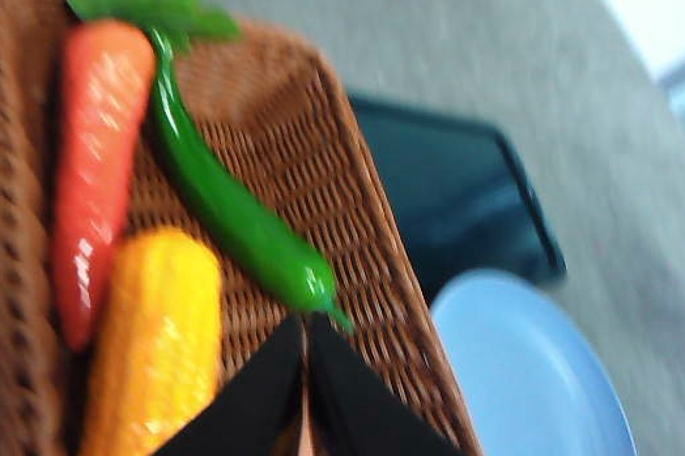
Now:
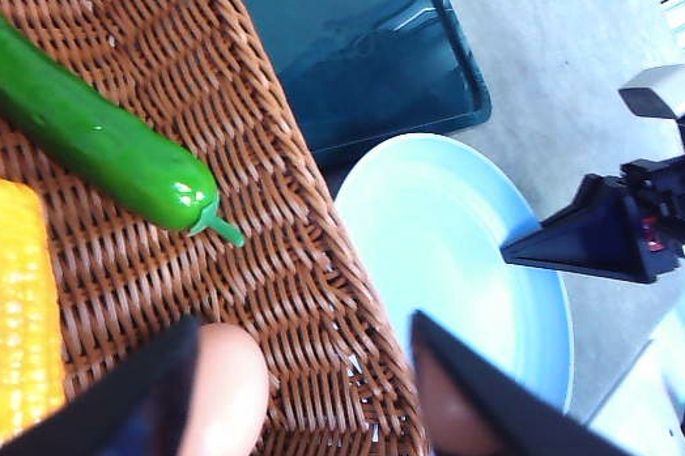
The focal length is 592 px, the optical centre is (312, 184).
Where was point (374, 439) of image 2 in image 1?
out of view
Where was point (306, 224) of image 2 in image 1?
[404, 324]
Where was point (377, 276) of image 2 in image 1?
hidden
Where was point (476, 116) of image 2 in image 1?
[552, 280]
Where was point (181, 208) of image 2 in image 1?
[307, 292]
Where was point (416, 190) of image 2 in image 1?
[495, 333]
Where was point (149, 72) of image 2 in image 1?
[289, 194]
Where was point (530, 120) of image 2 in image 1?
[605, 294]
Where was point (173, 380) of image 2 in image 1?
on the gripper
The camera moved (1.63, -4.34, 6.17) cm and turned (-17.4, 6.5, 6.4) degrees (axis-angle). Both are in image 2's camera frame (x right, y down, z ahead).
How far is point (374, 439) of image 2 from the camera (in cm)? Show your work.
Same point in image 1: out of view, so can't triangulate
Depth ≈ 24.4 cm
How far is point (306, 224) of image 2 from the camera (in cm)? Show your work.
Same point in image 1: (404, 324)
Lens distortion: small
Corrected for the turn = (404, 324) rotated by (17.4, -6.5, -6.4) degrees = (339, 134)
Shift in y = 134 − 224 = -90 px
Pixels from centre = 134 − 184 = -50 px
Depth = (focal length × move down − pixels from centre × move ahead) / shift = (592 × (-4.34) − (-50) × 6.17) / (-90) = (-2569.28 − (-308.5)) / (-90) = -2260.78 / (-90) = 25.1 cm
